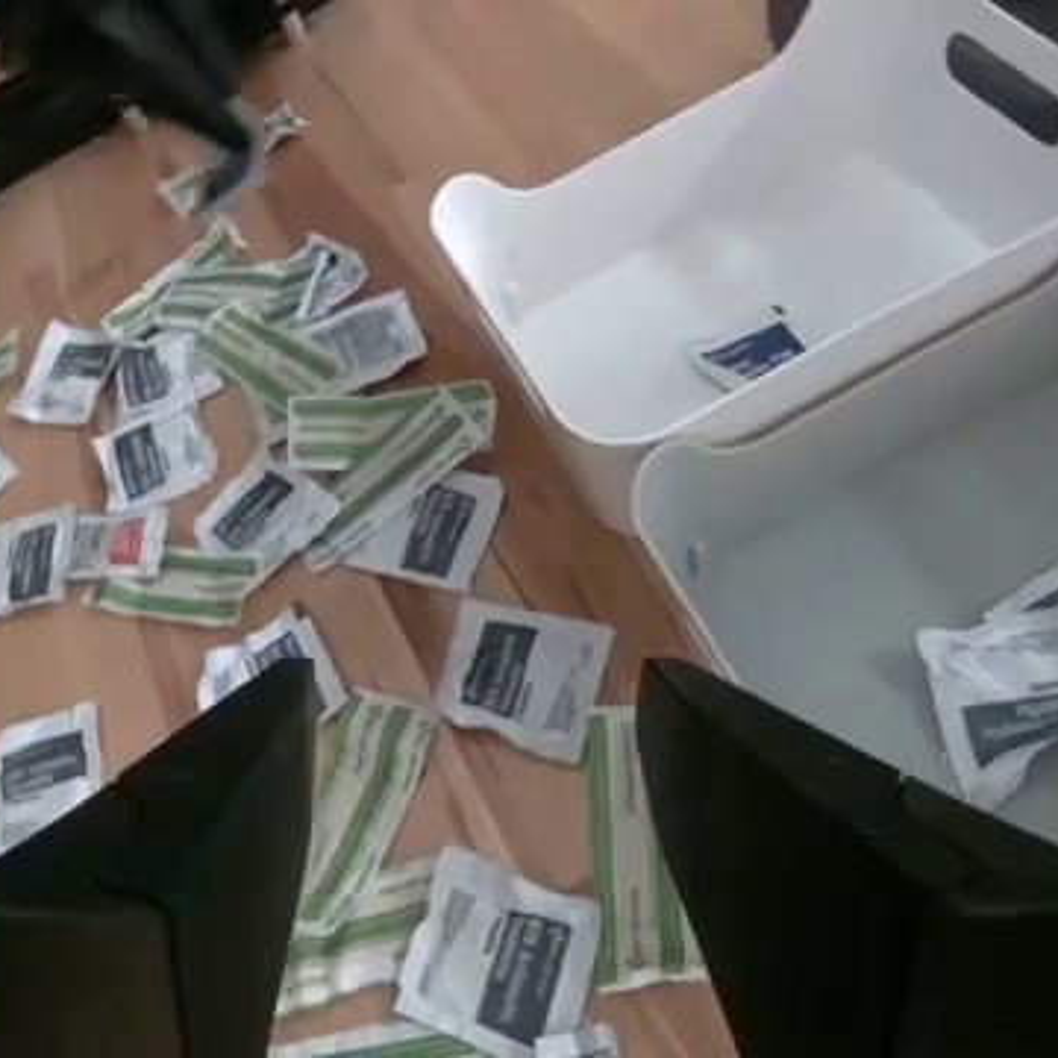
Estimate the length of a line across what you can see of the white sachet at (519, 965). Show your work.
Real span ≈ 5.6 cm
Edges: (415, 930), (590, 990)
Apparent span = √((590 − 415)² + (990 − 930)²) = 185 px
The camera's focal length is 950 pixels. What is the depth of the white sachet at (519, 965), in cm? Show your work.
Depth = focal length × real span ÷ apparent span = 950 × 5.6 ÷ 185 = 28.8 cm
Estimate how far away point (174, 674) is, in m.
0.38
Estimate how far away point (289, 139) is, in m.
0.51
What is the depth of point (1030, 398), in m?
0.32
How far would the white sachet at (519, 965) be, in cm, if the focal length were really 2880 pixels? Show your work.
Depth = focal length × real span ÷ apparent span = 2880 × 5.6 ÷ 185 = 87.2 cm
